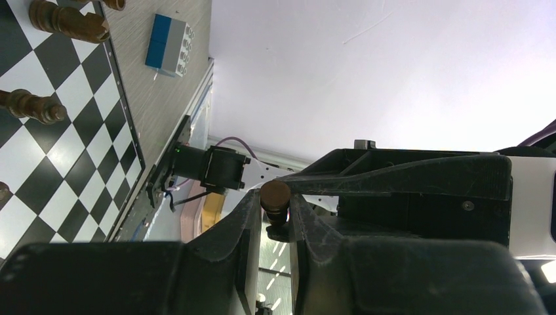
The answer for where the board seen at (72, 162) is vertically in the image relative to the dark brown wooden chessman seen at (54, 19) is down.
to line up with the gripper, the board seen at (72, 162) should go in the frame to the right.
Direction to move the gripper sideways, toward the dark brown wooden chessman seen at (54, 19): left.
